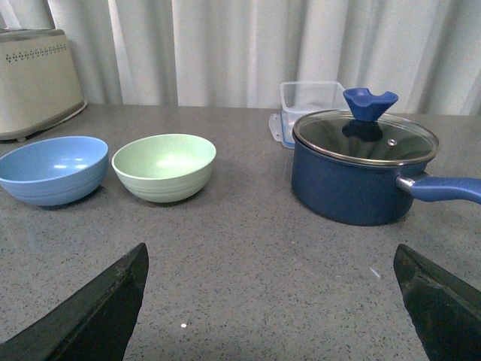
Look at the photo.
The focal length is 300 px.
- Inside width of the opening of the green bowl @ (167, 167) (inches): 5.1 inches
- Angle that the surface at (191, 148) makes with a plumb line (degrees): 18 deg
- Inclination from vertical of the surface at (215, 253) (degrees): 90 deg
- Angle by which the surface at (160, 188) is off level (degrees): 75 deg
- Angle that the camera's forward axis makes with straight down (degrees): 60 deg
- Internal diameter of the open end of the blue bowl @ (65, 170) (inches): 5.0 inches
